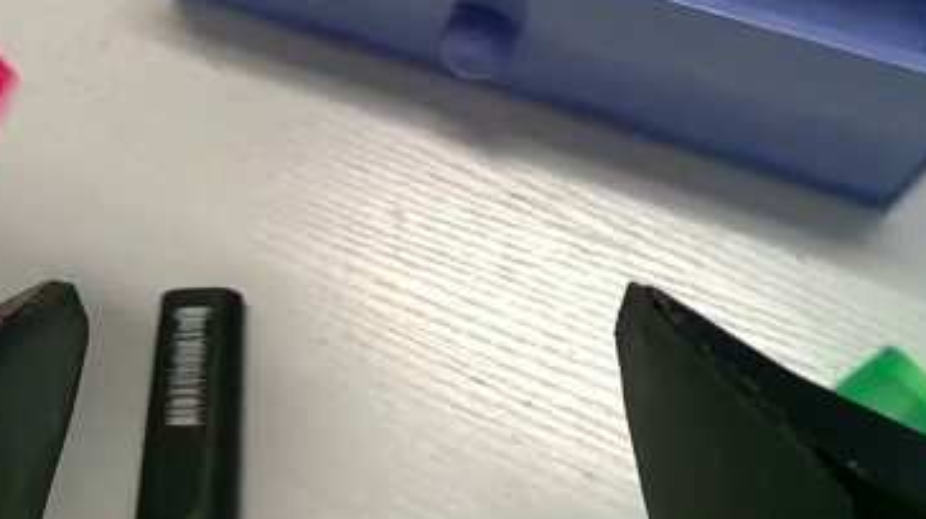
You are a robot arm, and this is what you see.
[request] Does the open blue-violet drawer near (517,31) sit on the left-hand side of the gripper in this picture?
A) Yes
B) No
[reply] B)
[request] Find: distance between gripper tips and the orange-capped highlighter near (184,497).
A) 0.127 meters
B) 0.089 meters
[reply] A)
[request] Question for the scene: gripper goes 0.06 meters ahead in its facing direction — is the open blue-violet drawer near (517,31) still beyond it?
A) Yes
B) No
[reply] A)
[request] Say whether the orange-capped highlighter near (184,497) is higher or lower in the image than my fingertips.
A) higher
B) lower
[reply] B)
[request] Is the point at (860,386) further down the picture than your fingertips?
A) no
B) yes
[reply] B)
